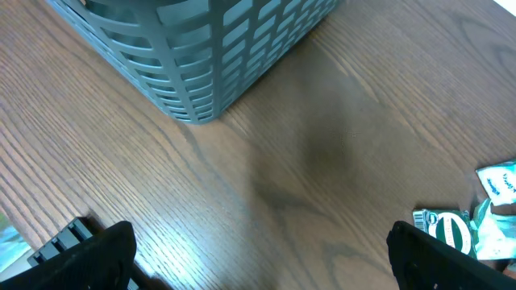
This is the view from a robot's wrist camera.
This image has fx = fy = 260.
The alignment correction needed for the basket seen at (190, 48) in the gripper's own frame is 42 mm left and 55 mm up.
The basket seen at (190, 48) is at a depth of 161 mm.
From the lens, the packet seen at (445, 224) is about 328 mm away.
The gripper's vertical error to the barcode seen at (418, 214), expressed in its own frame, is 157 mm down.
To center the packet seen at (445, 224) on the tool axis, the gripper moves 235 mm right and 162 mm down.
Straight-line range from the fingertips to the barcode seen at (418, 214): 324 mm.
